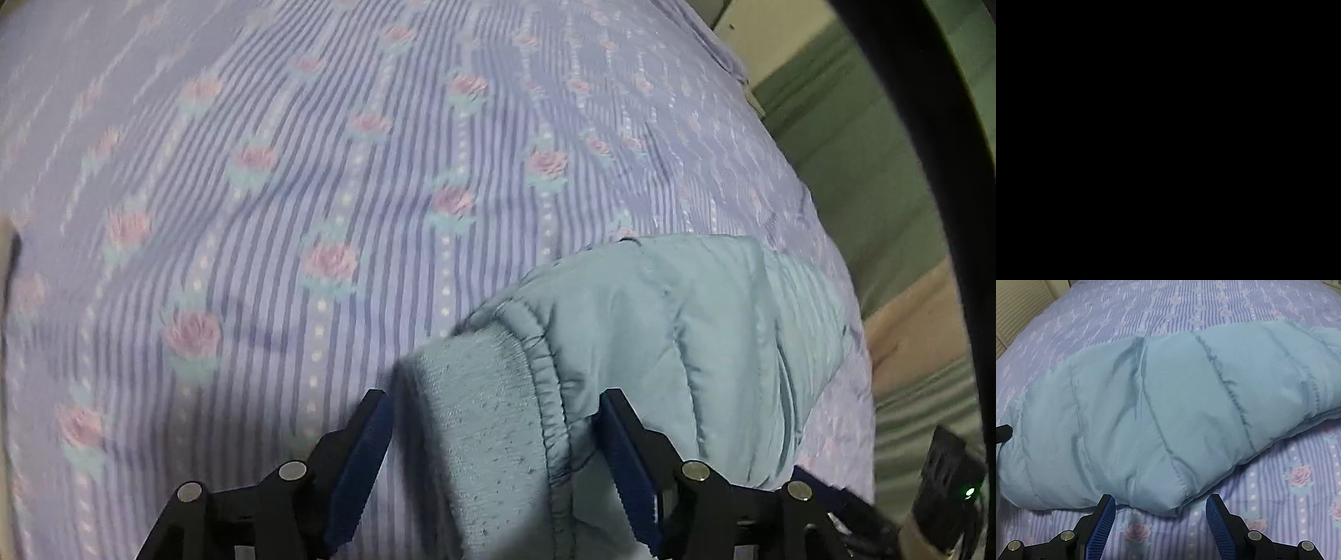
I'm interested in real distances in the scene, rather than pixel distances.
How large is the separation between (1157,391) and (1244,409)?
65 mm

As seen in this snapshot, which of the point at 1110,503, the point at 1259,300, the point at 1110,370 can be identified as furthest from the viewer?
the point at 1259,300

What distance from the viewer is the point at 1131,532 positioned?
0.437 feet

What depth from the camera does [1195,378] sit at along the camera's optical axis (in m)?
0.141

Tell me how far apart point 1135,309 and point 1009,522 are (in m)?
0.446

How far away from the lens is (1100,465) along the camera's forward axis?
0.430 ft

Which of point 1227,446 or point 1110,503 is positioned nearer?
point 1110,503

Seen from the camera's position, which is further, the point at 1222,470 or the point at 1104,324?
the point at 1104,324

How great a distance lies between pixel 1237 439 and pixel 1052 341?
491 mm

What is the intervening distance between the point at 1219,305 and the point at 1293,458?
0.309 meters

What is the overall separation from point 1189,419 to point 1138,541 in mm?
101

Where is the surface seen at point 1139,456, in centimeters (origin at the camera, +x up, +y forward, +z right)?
(-2.5, 12.9, -2.0)

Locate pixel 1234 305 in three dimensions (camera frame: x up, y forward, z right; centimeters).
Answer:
(22.2, 31.2, 12.5)

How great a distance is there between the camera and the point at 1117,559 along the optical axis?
0.398ft

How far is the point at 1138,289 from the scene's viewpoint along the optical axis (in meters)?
0.465

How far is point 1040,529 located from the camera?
14.9 cm

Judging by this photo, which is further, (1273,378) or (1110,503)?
(1273,378)

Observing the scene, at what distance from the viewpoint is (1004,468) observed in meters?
0.149

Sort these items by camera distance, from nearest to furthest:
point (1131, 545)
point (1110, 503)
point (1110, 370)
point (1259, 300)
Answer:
1. point (1110, 503)
2. point (1131, 545)
3. point (1110, 370)
4. point (1259, 300)

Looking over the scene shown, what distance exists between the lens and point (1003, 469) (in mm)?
149

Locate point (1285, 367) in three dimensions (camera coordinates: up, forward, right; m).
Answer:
(0.045, 0.132, 0.094)

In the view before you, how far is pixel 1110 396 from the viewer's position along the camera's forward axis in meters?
0.144

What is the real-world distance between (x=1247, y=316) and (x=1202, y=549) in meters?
0.339
